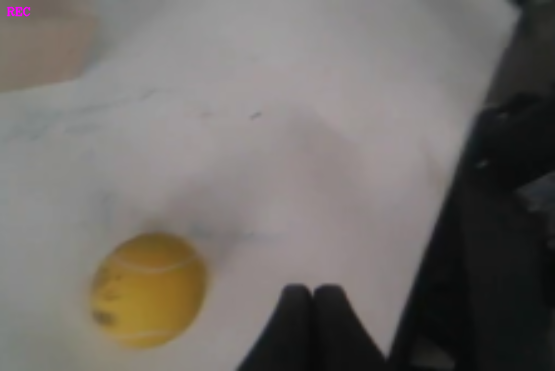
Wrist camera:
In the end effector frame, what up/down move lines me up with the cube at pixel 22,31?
4.5 cm up

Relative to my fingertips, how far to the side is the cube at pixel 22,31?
15.1 cm to the left

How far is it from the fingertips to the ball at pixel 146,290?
16.9 cm

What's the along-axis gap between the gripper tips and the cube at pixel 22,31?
19.7 cm

